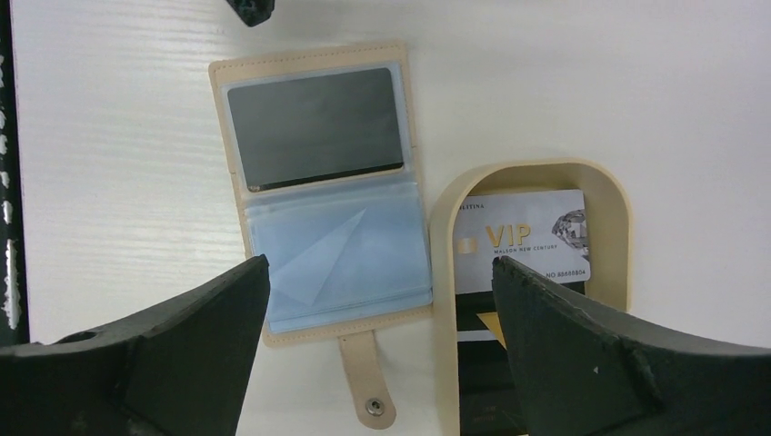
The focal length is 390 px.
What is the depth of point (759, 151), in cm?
26.3
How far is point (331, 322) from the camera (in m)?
0.23
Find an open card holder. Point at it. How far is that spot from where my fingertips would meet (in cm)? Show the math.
Where the fingertips would meet: at (379, 263), depth ≈ 15.0 cm
Open card holder: at (327, 182), depth ≈ 22.1 cm
Forward = object depth - fingertip depth = 22.1 - 15.0 = 7.1 cm
Right of the fingertips ≈ -3.0 cm
Down from the fingertips ≈ -3.8 cm
Straight-line distance = sqrt(forward^2 + right^2 + down^2) = sqrt(7.1^2 + (-3.0)^2 + (-3.8)^2) = 8.6 cm
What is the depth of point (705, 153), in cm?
25.6
